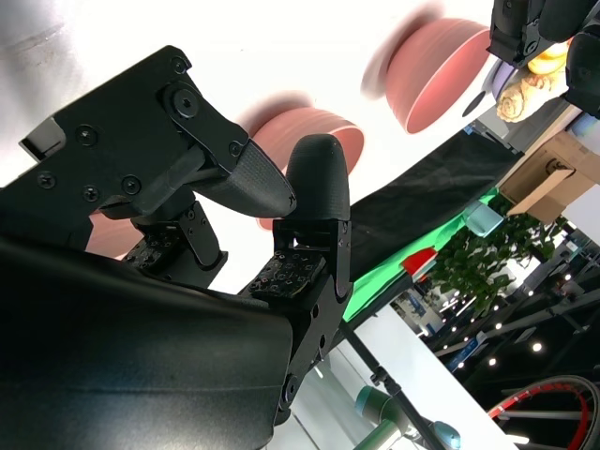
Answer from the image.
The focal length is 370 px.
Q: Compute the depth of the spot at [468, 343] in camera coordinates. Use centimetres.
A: 466.0 cm
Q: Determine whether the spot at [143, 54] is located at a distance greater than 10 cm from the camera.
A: Yes
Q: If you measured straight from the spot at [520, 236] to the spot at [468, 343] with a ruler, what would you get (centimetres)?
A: 158.5 cm
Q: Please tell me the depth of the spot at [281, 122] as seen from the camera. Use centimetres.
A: 31.6 cm
